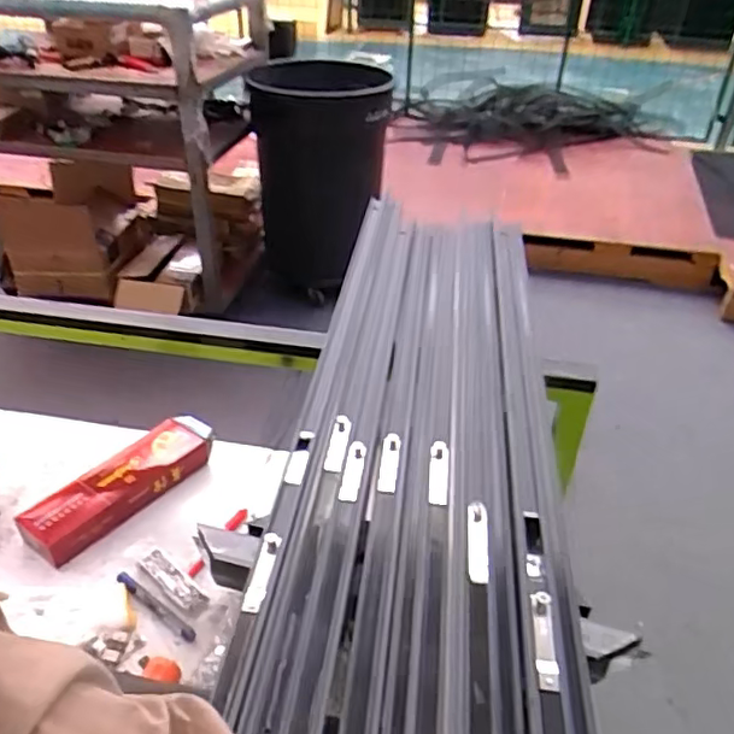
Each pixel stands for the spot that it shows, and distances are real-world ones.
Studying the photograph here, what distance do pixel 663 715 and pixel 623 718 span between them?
0.275 ft

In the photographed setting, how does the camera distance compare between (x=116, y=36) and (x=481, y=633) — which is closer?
(x=481, y=633)

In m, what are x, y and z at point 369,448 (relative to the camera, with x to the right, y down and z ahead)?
(0.002, 0.089, 0.730)

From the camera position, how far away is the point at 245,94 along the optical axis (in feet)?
7.741

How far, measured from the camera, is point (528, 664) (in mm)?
508

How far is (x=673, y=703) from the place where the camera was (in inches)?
51.84

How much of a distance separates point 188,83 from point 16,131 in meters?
0.711

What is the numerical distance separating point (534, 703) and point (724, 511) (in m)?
1.633

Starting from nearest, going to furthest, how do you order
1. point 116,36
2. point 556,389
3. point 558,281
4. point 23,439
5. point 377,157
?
point 556,389 → point 23,439 → point 116,36 → point 377,157 → point 558,281

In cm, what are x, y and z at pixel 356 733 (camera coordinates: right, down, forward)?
(-0.8, 27.9, 50.3)

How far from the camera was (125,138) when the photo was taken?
89.70 inches

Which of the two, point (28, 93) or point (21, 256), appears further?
point (21, 256)

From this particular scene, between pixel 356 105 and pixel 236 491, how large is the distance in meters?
1.616

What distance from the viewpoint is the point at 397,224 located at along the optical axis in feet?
4.098

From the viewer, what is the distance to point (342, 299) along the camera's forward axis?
3.376 ft

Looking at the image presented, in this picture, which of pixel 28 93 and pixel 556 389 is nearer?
pixel 556 389

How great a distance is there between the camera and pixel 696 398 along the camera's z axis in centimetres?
220.5

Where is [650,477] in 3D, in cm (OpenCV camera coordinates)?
(80.2, 31.7, 194.5)

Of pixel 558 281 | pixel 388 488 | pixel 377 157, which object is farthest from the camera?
pixel 558 281

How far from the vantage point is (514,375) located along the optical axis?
3.146ft

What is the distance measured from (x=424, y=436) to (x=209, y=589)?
38.6 cm

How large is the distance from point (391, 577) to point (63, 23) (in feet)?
6.989

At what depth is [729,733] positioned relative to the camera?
1284 mm
